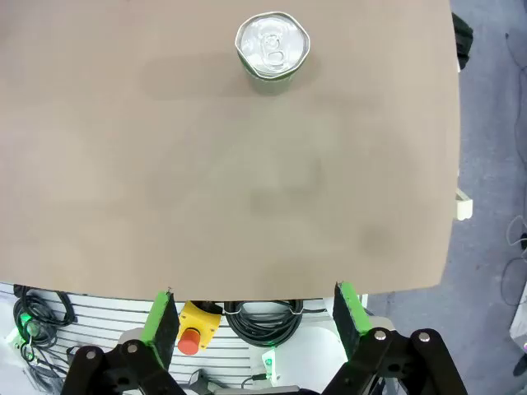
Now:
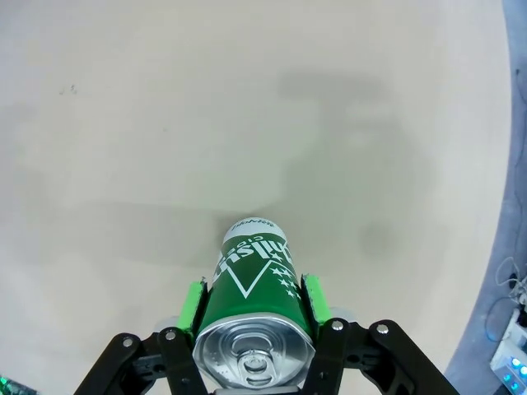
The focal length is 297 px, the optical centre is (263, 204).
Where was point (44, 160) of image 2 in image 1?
[110, 43]
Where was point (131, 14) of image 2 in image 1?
out of view
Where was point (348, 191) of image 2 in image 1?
[327, 43]
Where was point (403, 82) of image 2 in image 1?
out of view
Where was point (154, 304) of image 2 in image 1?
[186, 140]
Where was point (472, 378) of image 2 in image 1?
[491, 348]
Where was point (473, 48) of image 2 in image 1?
out of view
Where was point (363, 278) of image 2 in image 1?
[350, 110]
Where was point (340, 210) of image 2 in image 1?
[323, 55]
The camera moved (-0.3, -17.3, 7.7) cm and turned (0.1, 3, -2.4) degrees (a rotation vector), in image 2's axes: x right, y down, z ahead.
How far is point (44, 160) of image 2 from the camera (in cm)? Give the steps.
Match in image 1: (110, 43)
Lens distortion: too large to triangulate
Estimated depth ≈ 21.7 cm
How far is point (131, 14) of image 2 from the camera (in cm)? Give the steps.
Match in image 1: out of view, so can't triangulate
Estimated depth ≈ 18.9 cm
